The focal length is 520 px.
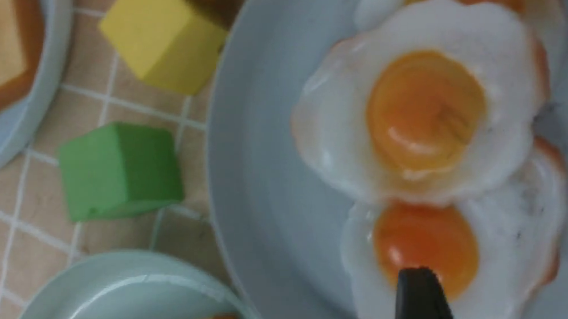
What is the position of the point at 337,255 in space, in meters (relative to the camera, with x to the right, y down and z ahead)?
(0.021, 0.037, 0.198)

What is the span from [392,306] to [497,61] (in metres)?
0.092

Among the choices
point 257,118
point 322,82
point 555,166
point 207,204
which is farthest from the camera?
point 207,204

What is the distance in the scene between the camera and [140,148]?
0.226m

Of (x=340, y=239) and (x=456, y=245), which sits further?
(x=340, y=239)

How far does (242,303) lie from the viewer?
8.04 inches

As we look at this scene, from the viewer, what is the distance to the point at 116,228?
26.2 cm

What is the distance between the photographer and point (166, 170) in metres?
0.235

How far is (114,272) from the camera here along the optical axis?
0.248 m

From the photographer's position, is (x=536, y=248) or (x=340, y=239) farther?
(x=340, y=239)

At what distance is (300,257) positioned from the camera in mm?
206

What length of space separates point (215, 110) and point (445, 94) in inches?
3.62

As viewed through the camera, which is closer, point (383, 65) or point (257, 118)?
point (383, 65)

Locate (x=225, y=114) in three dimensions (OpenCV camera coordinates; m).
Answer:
(-0.024, -0.019, 0.213)

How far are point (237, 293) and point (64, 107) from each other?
0.142 metres

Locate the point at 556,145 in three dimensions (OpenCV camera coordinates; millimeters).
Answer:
(90, -5, 168)

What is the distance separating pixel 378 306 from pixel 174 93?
13.6 centimetres

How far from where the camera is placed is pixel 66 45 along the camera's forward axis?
27.7 centimetres

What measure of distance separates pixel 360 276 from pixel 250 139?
72mm

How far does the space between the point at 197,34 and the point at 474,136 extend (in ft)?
0.380

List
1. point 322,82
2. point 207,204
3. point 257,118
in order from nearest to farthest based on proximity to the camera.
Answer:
point 322,82, point 257,118, point 207,204

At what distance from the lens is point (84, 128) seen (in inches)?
10.85

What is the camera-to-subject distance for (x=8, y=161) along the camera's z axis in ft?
0.989
